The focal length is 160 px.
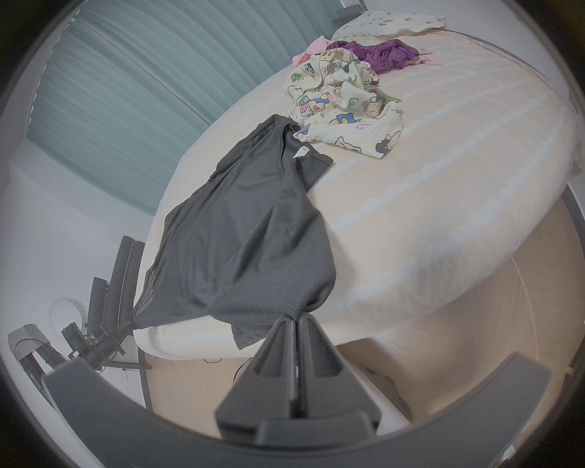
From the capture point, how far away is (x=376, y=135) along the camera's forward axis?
17.4cm

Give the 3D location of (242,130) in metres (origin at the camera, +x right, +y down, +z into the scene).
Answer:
(-0.177, -0.367, 0.482)

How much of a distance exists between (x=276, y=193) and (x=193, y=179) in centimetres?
51.2

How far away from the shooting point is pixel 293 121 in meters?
0.27

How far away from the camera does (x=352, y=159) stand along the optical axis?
0.20 metres

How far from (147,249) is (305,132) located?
35.63 inches

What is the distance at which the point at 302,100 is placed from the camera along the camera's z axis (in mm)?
267

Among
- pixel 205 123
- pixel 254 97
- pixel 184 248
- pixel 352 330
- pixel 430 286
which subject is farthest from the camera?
pixel 205 123

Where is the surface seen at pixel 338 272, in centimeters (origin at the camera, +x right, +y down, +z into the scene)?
(4.6, 3.9, 15.3)

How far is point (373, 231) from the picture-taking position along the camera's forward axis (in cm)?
15.1

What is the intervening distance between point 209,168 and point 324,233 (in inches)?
20.30

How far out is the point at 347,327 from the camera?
14.3 centimetres

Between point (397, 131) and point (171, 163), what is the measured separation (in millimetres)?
2109

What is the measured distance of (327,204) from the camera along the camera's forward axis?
19.2 centimetres

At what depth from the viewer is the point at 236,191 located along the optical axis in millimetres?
311

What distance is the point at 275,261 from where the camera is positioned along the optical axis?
17.8cm

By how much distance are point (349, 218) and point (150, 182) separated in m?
2.41

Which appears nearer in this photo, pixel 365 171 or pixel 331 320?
pixel 331 320

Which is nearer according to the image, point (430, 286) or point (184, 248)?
point (430, 286)

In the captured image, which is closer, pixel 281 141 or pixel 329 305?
pixel 329 305

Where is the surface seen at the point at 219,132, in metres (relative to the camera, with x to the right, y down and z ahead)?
(-0.379, -0.530, 0.685)

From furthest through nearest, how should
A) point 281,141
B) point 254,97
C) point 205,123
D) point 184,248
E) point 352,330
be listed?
point 205,123
point 254,97
point 184,248
point 281,141
point 352,330

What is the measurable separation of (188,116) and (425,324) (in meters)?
2.13
